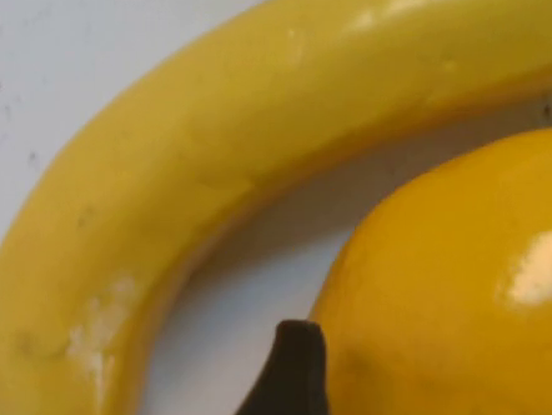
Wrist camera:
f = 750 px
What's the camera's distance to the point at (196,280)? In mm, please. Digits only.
176
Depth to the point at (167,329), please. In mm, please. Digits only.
178
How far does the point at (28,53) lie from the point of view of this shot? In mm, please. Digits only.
183
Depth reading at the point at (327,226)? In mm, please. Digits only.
171
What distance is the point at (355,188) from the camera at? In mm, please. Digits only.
170
